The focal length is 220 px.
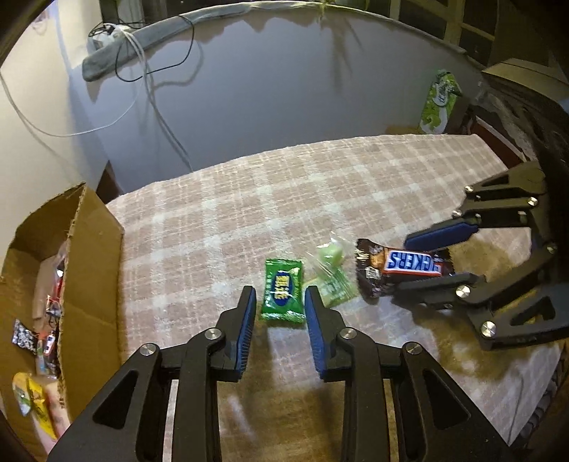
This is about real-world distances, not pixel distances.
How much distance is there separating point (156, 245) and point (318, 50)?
58.7cm

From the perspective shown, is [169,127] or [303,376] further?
[169,127]

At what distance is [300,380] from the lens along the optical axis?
11.4 cm

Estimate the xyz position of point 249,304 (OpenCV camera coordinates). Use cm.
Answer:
(-1.5, 3.4, 10.3)

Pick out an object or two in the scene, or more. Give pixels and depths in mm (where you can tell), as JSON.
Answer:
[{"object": "cardboard box", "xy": [89, 256]}, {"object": "green candy packet", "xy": [283, 291], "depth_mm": 130}]

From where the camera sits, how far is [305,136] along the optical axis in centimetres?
64.7

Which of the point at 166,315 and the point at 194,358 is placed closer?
the point at 194,358

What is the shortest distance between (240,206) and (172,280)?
8.5 centimetres

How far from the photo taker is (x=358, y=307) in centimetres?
13.9

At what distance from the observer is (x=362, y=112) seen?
600 mm

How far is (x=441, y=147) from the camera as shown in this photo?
0.248 metres

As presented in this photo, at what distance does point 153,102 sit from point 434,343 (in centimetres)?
69.2

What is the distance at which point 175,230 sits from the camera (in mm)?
176

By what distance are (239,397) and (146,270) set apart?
0.396ft

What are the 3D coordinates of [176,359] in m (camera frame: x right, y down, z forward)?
(-0.039, 0.047, 0.067)

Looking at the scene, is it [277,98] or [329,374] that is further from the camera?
[277,98]

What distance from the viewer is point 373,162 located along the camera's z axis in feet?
0.731

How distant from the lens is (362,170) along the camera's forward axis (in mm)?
215
